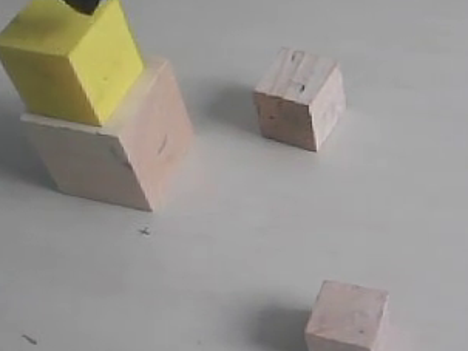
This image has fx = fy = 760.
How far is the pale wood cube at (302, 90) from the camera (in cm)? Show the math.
Real size ≈ 6.7 cm
Endpoints: (286, 143), (313, 56)
Apparent size = √((313 - 286)² + (143 - 56)²) = 91 px
Depth = focal length × real size / apparent size = 760 × 6.7 / 91 = 56.0 cm
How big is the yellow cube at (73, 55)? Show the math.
Real size ≈ 9.3 cm
Endpoints: (25, 104), (121, 8)
Apparent size = √((121 - 25)² + (104 - 8)²) = 136 px
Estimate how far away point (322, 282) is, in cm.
49.8
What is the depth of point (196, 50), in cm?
66.7
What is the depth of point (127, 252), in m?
0.54
